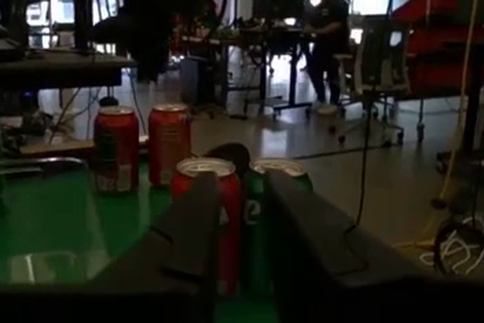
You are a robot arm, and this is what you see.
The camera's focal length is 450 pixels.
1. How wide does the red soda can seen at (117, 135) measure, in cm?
6.2
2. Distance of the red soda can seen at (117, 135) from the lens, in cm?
63.9
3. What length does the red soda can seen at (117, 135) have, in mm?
126
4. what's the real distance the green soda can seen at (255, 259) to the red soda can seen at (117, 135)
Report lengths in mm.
296
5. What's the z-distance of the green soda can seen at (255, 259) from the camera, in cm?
41.3
